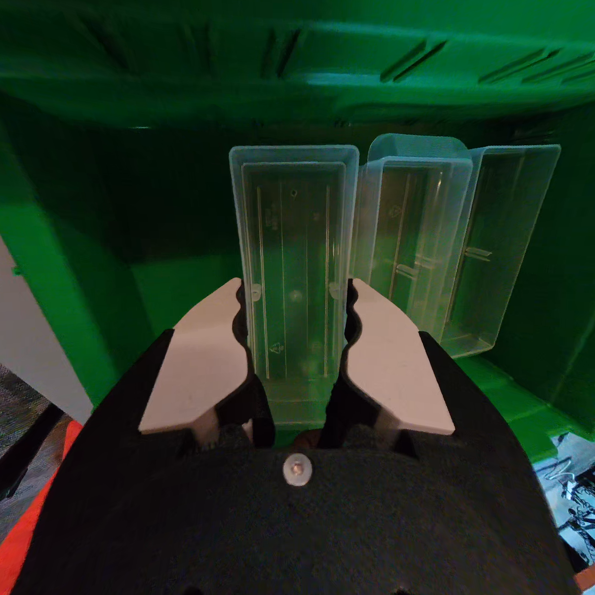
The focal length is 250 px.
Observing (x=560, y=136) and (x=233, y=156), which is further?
(x=560, y=136)

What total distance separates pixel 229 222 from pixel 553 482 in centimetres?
387.3

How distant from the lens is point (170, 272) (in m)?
0.15

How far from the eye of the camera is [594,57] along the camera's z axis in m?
0.09

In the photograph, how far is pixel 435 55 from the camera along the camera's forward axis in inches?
3.24

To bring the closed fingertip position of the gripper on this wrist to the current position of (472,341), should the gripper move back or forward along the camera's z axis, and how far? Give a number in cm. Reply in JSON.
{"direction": "forward", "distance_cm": 5.9}

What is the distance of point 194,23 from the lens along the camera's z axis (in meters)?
0.06

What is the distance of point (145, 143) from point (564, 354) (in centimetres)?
28.9

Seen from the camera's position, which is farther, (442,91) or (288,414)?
(288,414)

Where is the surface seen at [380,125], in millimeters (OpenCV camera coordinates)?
(49, -103, 150)

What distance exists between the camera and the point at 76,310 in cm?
10.3

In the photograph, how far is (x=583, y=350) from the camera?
16.2cm

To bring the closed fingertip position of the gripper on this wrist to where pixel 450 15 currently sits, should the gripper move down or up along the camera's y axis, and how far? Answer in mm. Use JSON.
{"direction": "up", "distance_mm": 67}

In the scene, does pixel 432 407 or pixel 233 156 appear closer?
pixel 432 407

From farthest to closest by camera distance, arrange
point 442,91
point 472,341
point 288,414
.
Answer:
1. point 472,341
2. point 288,414
3. point 442,91

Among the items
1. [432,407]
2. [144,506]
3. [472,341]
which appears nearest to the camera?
[144,506]

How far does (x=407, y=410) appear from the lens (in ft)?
0.21

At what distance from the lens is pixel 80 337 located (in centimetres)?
10.8

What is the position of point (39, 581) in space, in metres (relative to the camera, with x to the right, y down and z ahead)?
(-0.041, 0.045, 0.040)

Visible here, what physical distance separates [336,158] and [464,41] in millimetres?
55

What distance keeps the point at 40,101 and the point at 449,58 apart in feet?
0.47

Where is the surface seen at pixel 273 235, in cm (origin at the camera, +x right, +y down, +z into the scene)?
(-1.3, -3.3, 13.5)

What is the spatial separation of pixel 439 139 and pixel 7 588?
1370 mm

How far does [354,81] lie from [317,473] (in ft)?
0.41

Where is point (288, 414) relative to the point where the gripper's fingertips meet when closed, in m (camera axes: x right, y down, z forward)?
(-0.005, 0.077, 0.002)

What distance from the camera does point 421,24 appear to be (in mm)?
68

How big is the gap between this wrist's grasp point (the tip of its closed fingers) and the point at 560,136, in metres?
0.18
